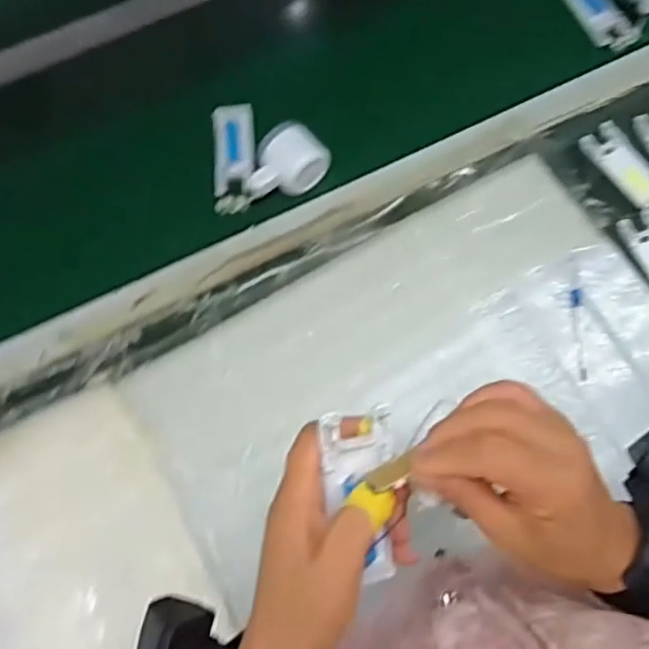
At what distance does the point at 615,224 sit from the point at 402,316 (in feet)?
0.796

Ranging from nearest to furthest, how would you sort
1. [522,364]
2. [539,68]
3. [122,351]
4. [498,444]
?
1. [498,444]
2. [522,364]
3. [122,351]
4. [539,68]

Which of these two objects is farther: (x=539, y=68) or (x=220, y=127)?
(x=539, y=68)

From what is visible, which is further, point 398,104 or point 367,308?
point 398,104

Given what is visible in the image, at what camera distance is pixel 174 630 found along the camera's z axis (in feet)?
1.060

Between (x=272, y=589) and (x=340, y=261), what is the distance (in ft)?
1.251

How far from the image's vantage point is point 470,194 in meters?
0.621

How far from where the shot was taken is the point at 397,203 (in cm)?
63.2

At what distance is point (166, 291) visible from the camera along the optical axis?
647mm

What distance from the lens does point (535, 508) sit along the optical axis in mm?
283

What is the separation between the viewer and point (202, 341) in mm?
629

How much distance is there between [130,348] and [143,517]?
0.540 ft

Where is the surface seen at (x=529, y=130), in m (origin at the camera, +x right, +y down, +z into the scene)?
(0.230, -0.218, 0.643)

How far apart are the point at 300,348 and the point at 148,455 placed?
0.552 ft

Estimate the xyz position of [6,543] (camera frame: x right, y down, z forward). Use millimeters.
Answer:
(-274, 191, 587)

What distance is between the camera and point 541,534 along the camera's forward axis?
28.8cm

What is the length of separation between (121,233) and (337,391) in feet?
1.183

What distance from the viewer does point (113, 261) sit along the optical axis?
784 millimetres

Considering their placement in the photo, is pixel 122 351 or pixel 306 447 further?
pixel 122 351

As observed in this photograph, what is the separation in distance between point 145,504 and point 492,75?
0.673 m

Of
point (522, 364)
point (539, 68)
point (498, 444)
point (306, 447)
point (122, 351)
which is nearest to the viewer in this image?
point (498, 444)

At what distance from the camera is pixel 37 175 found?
0.715 m

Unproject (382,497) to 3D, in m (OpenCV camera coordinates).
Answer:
(0.031, 0.087, 0.308)
